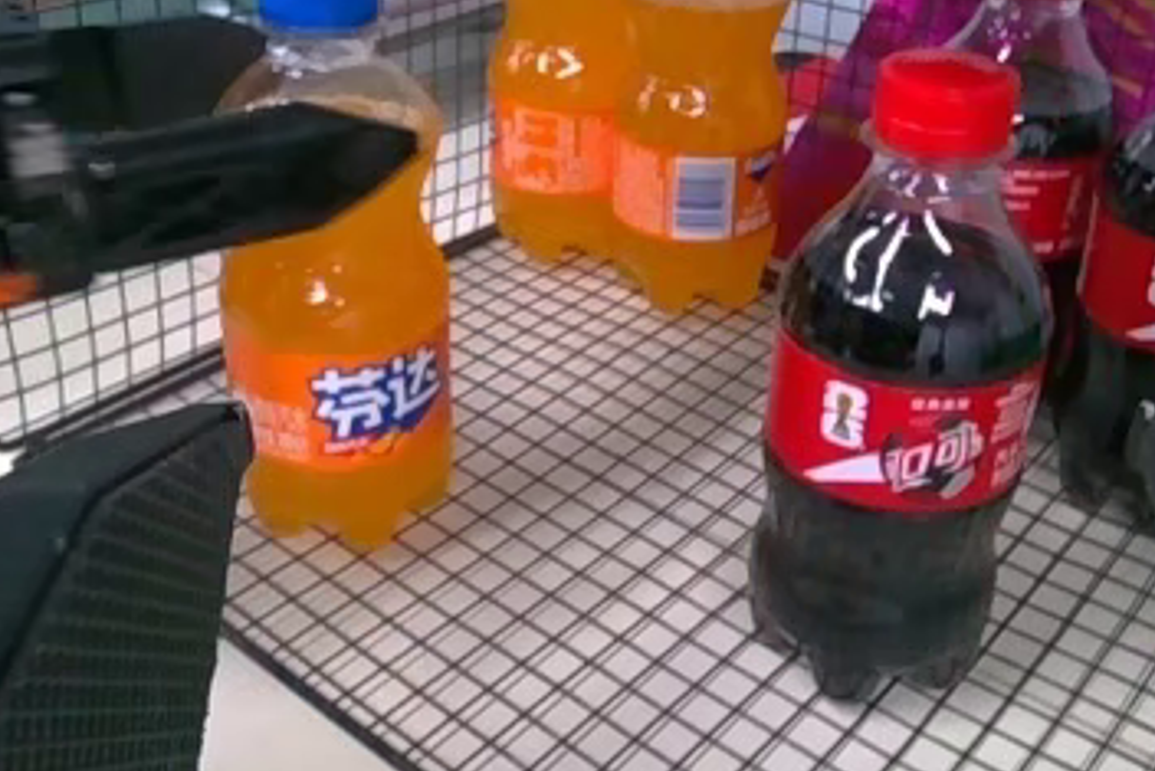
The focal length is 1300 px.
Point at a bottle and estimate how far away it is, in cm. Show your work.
Location: (910, 300)
Opposite edges: (776, 362), (1037, 390)
Apparent size = sqrt((1037 - 776)^2 + (390 - 362)^2) = 262 px
Real size: about 5.7 cm
Distance = focal length * real size / apparent size = 1300 * 5.7 / 262 = 28.3 cm
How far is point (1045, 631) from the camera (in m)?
0.351
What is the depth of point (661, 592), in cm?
36.1
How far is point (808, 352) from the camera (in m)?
0.286
